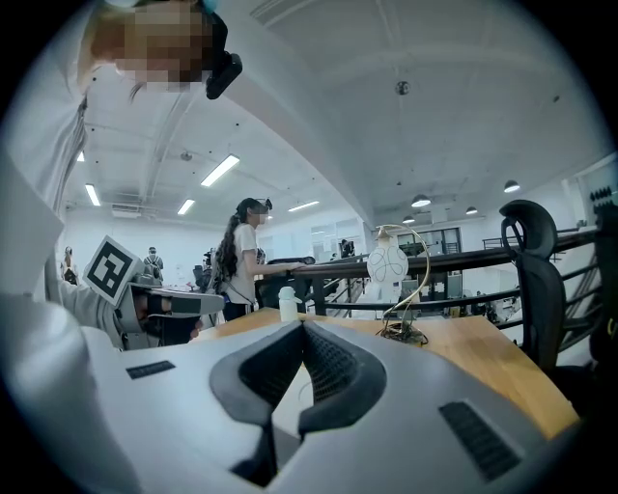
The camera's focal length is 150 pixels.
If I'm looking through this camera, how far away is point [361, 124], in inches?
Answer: 77.2 inches
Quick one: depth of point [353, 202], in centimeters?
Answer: 292.1 centimeters
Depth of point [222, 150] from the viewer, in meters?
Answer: 2.600 meters
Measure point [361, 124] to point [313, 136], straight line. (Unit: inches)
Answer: 63.2 inches
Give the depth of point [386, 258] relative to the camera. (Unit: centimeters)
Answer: 39.5 centimeters
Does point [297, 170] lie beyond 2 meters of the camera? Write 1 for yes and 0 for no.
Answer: 1
